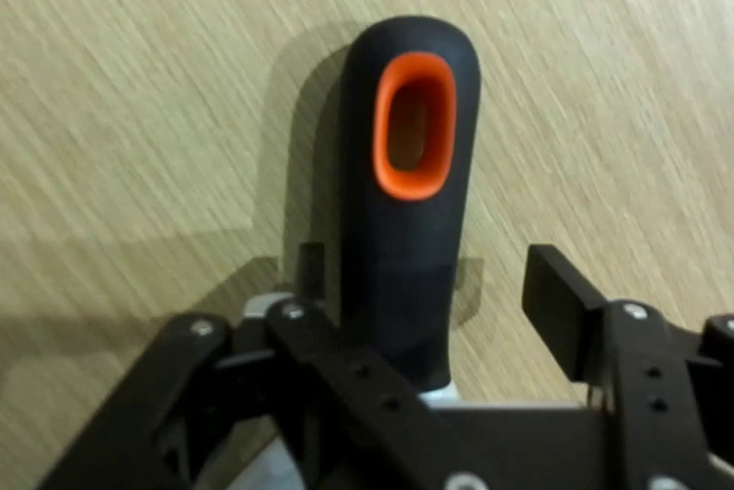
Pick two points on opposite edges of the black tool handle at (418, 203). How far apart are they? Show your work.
Physical size ≈ 3.6 cm
Edge pixels: (340, 195), (464, 208)
Size in the image = √((464 − 340)² + (208 − 195)²) = 125 px
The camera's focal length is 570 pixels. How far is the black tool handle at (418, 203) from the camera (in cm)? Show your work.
Distance = focal length × physical size ÷ size in the image = 570 × 3.6 ÷ 125 = 16.4 cm
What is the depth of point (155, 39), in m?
0.166
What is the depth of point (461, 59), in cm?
15.0
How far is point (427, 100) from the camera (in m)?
0.156
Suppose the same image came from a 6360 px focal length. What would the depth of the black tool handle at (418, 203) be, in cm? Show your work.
Distance = focal length × physical size ÷ size in the image = 6360 × 3.6 ÷ 125 = 183.2 cm
